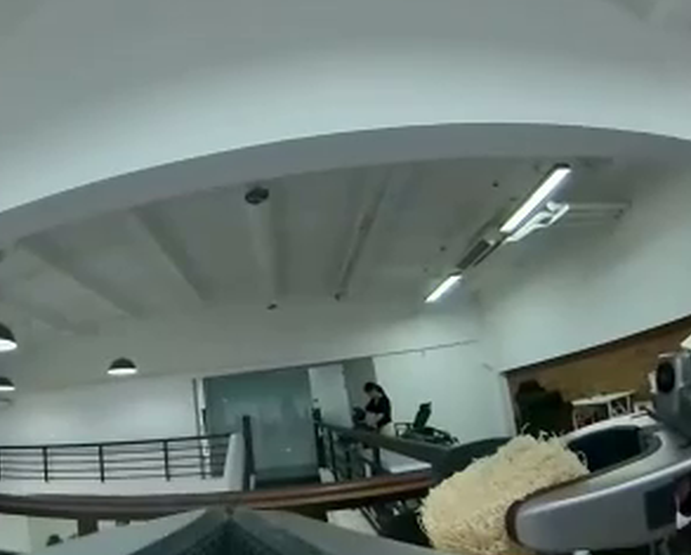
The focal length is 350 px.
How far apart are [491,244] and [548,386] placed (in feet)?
9.95

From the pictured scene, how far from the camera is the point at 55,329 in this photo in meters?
5.15

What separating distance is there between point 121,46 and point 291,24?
0.84 meters

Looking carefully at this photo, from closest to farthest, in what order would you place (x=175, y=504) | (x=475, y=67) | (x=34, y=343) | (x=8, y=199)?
(x=175, y=504)
(x=8, y=199)
(x=475, y=67)
(x=34, y=343)

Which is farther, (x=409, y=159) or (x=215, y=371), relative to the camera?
(x=215, y=371)

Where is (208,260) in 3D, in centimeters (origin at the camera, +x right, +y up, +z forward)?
(-195.9, 28.1, 495.7)

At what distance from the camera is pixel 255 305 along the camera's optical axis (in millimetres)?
6896

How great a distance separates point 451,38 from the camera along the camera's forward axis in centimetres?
157.6

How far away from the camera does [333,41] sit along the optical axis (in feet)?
4.88

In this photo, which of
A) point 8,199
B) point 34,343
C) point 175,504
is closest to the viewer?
point 175,504

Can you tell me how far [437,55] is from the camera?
1520 mm

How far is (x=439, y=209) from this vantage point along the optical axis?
190.77 inches

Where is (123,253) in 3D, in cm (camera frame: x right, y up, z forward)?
(-287.7, 39.9, 411.6)

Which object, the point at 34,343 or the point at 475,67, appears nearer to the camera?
the point at 475,67

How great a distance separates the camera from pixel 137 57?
4.578 ft

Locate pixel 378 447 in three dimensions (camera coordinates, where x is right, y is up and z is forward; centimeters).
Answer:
(26.9, -112.3, 230.1)

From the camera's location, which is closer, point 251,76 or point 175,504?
point 175,504

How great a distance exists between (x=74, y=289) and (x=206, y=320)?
2681 millimetres

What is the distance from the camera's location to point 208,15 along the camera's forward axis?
150.6cm

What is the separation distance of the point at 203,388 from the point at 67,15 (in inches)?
247.99

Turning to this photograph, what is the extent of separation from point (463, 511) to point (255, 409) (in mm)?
6922

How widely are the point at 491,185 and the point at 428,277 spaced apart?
2840 millimetres

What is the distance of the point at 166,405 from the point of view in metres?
5.93
